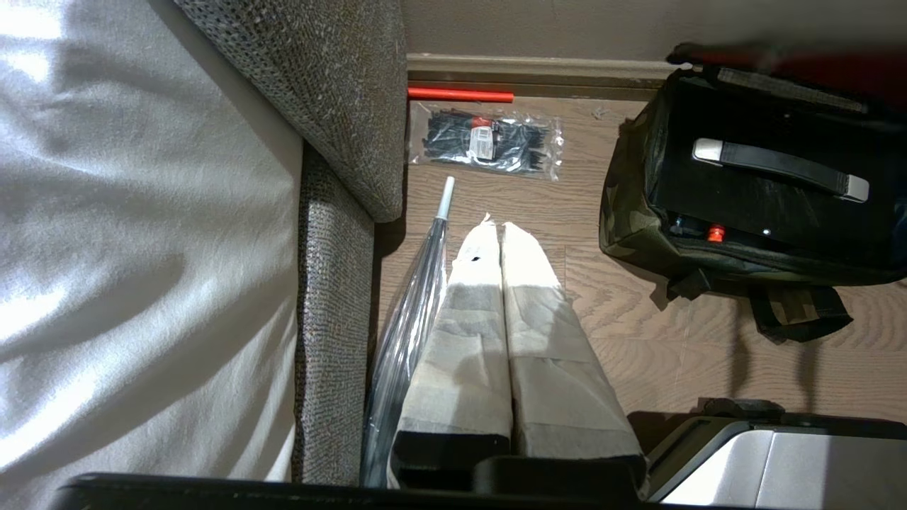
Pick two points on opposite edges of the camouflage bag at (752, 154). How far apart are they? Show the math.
True size: about 35.5 cm
Edges: (752, 45), (752, 312)
Size in the image = 312 - 45 = 267 px
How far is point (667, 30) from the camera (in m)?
0.578
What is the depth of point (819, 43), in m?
0.558
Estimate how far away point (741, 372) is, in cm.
62.9
